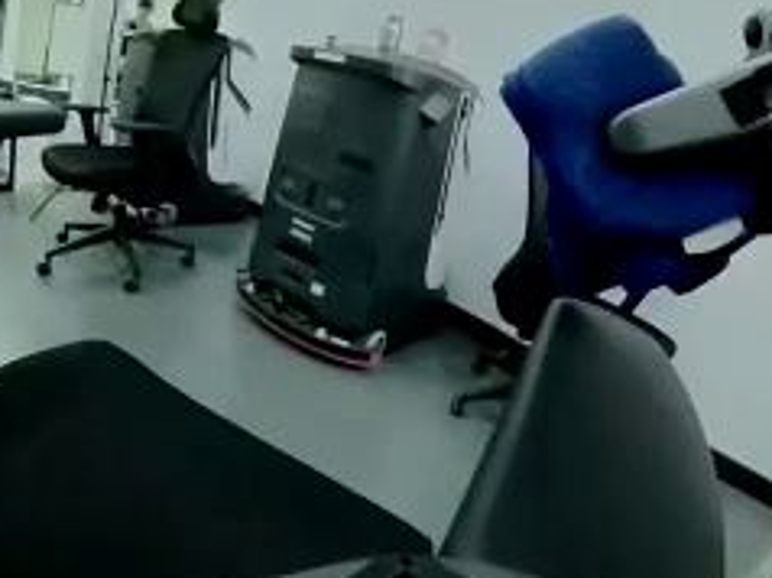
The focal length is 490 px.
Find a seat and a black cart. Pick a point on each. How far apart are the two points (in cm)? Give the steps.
Seat: pixel (37, 488), depth ≈ 36.3 cm
Black cart: pixel (345, 189), depth ≈ 154.2 cm
Gap in the image plane ≈ 60.0 cm
Depth gap = 154.2 - 36.3 = 117.9 cm
Total distance = sqrt(gap in the image plane^2 + depth gap^2) = sqrt(60.0^2 + 117.9^2) = 132.3 cm
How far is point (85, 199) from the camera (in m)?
2.611
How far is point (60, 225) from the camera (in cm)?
217.5
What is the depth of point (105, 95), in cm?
217.9
